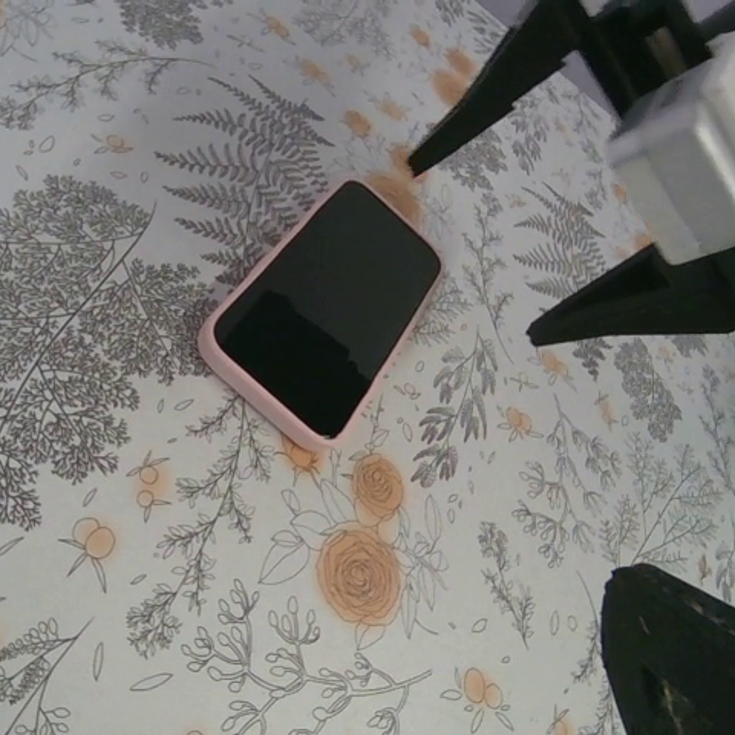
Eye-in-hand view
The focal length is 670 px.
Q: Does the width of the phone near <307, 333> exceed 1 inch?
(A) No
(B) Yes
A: B
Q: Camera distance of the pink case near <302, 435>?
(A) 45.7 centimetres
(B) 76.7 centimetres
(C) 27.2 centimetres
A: C
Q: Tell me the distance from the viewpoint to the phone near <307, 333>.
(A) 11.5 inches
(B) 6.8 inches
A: A
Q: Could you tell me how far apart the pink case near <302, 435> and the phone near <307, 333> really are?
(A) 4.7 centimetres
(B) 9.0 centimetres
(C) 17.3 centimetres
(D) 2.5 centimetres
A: A
